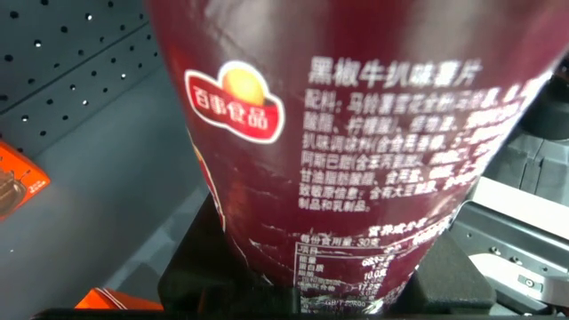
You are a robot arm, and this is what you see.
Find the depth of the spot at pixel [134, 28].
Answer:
~31.7 cm
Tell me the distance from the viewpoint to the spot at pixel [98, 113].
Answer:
~32.5 cm
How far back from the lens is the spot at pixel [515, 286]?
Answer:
~34.9 cm
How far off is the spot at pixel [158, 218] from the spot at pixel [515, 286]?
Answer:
~41.1 cm
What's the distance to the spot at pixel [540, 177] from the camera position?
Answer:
~42.4 cm
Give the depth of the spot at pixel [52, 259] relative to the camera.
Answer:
~24.1 cm
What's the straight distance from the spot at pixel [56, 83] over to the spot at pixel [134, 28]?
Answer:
~9.7 cm
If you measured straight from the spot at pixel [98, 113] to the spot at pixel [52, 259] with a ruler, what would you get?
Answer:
~16.0 cm
